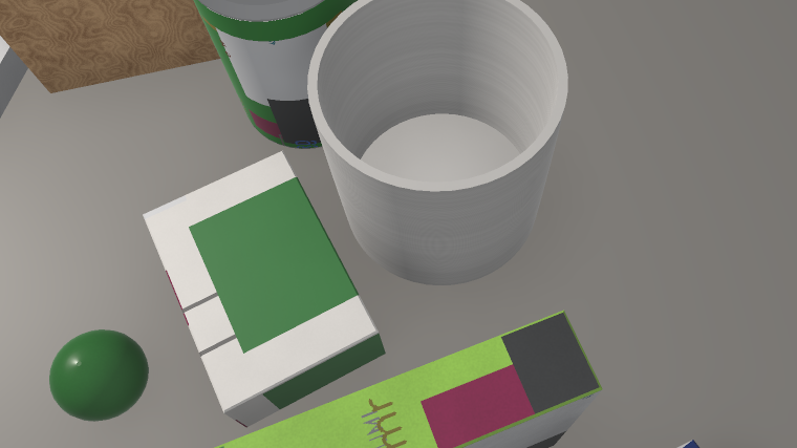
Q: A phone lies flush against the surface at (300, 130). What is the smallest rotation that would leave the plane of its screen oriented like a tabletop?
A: 90 degrees
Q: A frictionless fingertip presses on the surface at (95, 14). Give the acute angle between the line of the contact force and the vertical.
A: 90 degrees
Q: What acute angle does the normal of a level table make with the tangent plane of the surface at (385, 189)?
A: 0 degrees
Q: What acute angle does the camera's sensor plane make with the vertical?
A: 65 degrees
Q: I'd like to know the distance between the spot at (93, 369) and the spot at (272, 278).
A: 0.081 m
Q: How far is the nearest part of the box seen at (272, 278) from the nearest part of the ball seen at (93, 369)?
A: 0.025 m
